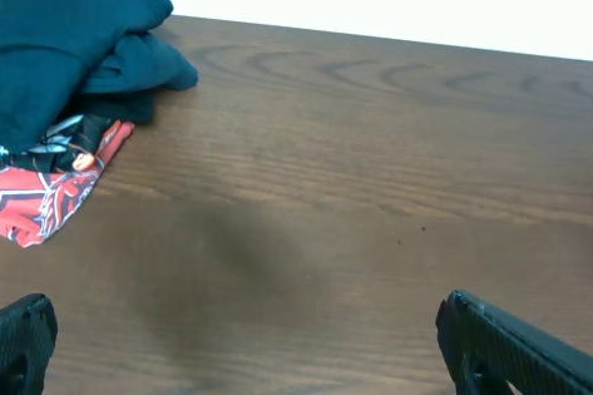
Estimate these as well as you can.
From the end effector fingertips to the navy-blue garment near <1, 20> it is 36.0cm.
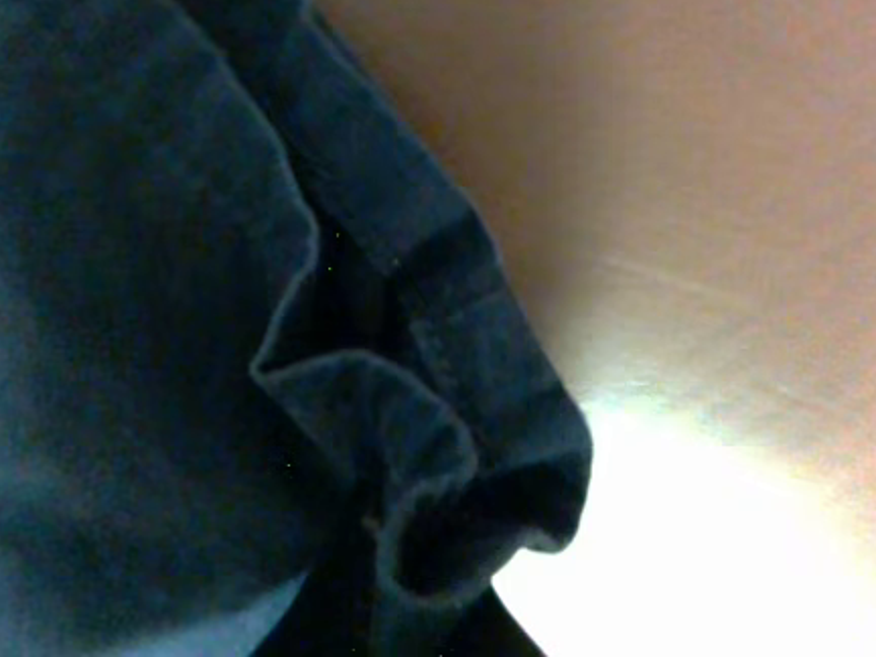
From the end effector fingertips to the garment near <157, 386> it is 4.2cm.
